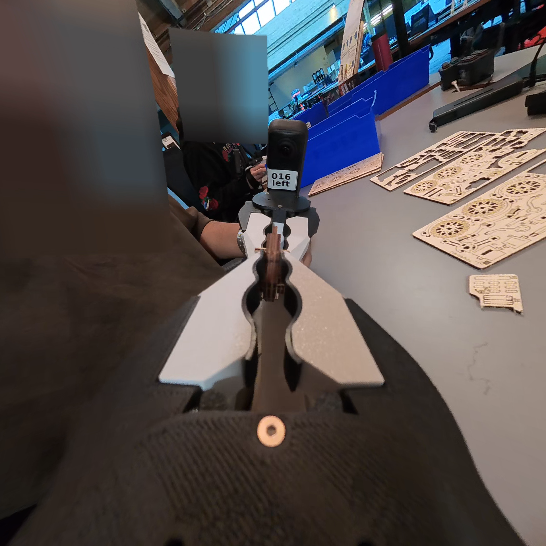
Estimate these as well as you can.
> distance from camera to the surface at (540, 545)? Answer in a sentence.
The surface at (540, 545) is at a depth of 9.7 centimetres.
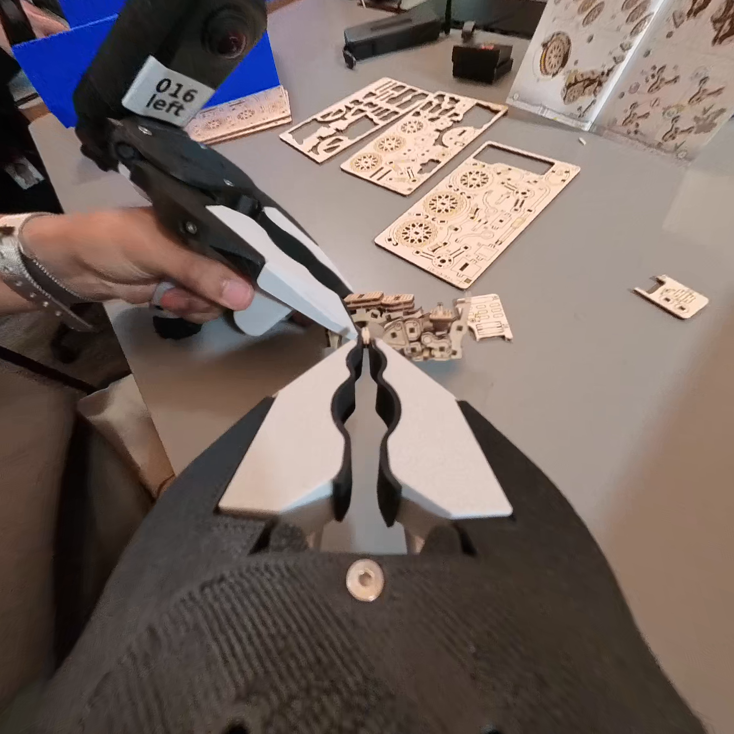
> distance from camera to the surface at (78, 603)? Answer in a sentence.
The surface at (78, 603) is at a depth of 15.3 centimetres.
